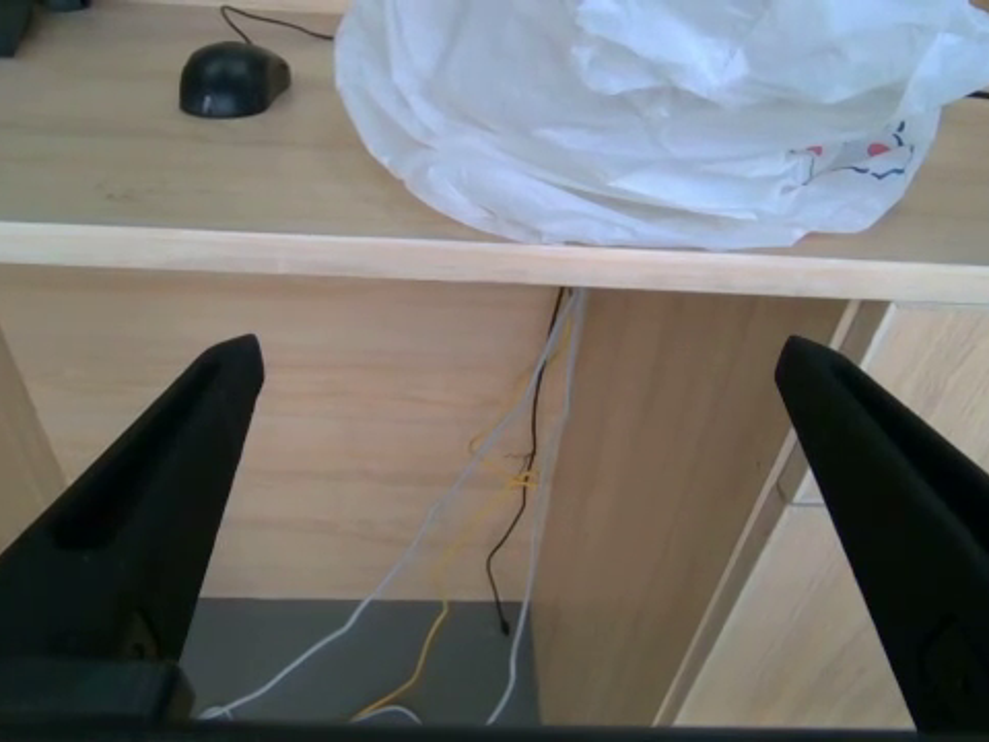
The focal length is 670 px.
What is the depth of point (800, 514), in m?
0.371
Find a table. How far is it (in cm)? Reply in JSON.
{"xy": [23, 153], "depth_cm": 32.1}
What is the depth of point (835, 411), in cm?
10.9
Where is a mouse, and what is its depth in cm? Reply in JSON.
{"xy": [235, 77], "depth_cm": 37.8}
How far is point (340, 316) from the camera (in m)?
0.775
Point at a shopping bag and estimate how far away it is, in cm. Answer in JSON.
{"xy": [662, 104], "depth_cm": 21.9}
